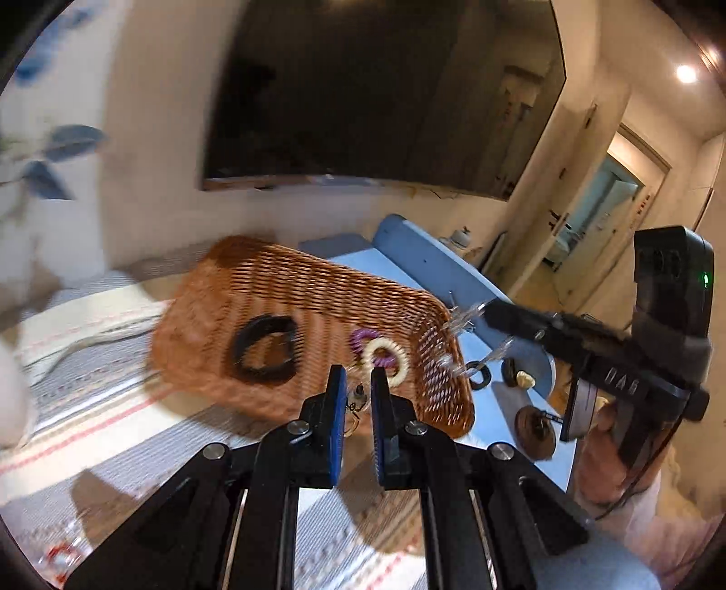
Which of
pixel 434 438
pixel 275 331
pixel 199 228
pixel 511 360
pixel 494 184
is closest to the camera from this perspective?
pixel 434 438

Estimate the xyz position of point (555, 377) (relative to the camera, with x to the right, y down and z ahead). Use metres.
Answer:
(0.323, 0.125, 0.373)

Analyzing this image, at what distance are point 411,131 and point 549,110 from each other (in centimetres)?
71.7

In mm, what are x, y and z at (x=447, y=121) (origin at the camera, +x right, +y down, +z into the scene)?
(119, -249, 314)

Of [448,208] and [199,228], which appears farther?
[448,208]

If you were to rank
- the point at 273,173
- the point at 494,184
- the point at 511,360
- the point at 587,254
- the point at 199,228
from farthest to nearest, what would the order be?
the point at 587,254
the point at 494,184
the point at 511,360
the point at 199,228
the point at 273,173

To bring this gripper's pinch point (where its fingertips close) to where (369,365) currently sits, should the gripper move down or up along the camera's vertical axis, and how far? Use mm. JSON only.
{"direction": "down", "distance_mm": 28}

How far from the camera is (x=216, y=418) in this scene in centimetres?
21.1

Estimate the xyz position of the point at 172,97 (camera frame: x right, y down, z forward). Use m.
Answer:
(-0.177, -0.192, 0.162)

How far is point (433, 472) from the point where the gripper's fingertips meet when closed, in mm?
73

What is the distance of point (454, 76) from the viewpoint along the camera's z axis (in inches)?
9.93

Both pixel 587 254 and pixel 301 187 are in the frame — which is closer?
pixel 301 187

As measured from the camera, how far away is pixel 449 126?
12.85 inches

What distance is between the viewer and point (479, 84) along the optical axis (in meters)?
0.29

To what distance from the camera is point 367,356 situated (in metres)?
0.28

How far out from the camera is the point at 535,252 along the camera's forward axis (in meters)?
1.46

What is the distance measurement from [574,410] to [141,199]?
1.830 feet

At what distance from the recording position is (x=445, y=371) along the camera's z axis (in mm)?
287

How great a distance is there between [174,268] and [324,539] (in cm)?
32.1

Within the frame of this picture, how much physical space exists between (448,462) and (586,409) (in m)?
0.36

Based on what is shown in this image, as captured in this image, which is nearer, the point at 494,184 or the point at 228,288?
the point at 228,288

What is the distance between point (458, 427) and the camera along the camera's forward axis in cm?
22.7

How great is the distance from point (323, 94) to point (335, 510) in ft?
1.14

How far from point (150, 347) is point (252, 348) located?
107mm

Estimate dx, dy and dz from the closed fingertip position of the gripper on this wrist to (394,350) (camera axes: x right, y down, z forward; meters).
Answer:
(0.036, 0.018, 0.170)

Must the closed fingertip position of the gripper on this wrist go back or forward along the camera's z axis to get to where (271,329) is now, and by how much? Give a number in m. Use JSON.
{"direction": "forward", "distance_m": 0.129}

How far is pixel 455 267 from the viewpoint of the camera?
446mm
